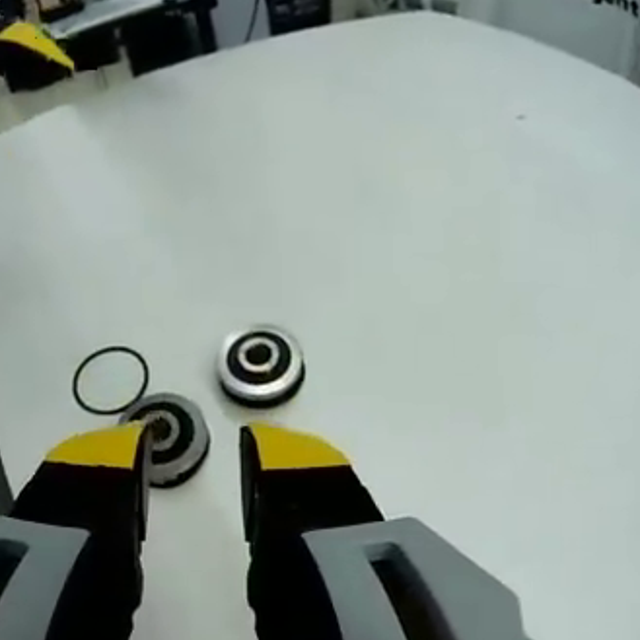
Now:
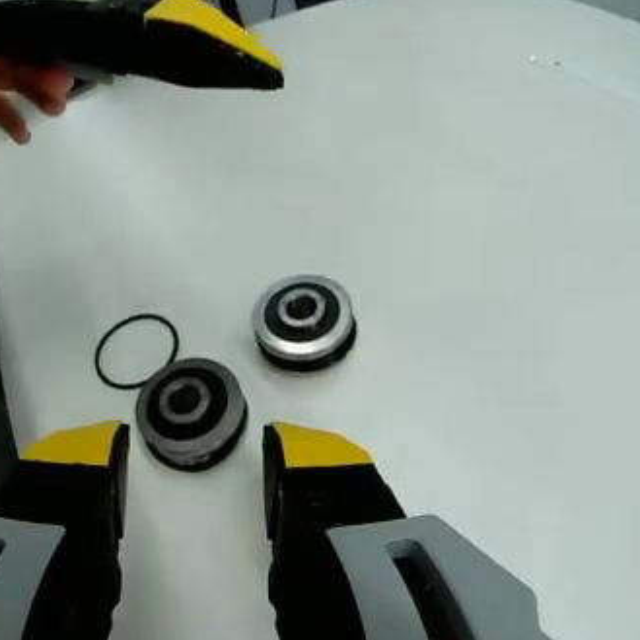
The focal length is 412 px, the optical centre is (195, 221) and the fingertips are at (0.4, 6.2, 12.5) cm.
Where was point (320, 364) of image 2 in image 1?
[274, 403]
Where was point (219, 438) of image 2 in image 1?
[186, 463]
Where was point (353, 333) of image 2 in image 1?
[302, 376]
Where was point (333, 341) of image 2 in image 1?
[286, 383]
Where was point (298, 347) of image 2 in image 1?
[256, 388]
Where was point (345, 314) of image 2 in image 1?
[296, 361]
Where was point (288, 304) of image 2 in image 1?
[247, 351]
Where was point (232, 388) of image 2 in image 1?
[198, 420]
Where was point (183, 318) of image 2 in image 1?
[153, 352]
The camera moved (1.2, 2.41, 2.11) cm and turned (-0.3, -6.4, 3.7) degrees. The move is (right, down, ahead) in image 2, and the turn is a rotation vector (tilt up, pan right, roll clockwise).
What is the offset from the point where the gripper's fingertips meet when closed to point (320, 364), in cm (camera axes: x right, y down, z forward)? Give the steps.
In image 1: (274, 403)
Lens distortion: too large to triangulate
Depth: about 15.3 cm
Right of the camera: about 5.0 cm
Down from the camera: about 5.8 cm
Offset = (right, down, depth) - fingertips = (5.0, 5.8, 15.3) - (0.4, 6.2, 12.5) = (4.6, -0.4, 2.8) cm
Would closing now pinch that exact spot? no
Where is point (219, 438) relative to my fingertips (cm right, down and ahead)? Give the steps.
In image 1: (186, 463)
Lens distortion: large, but it has little effect on this depth
Corrected for the turn = (186, 463) rotated by (0.3, 6.4, -3.7) degrees = (248, 460)
Parallax in x = 248 - 219 = 29 px
Pixels from centre = 248 - 195 = 53 px
Depth = (focal length * move right - pixels from centre * move ahead) / parallax = (412 * 1.2 - 53 * 2.11) / 29 = (494.4 - 111.83) / 29 = 382.57 / 29 = 13.2 cm
Right of the camera: about 0.8 cm
Down from the camera: about 7.7 cm
Offset = (right, down, depth) - fingertips = (0.8, 7.7, 13.2) - (0.4, 6.2, 12.5) = (0.4, 1.5, 0.7) cm
Would closing now pinch that exact spot? maybe
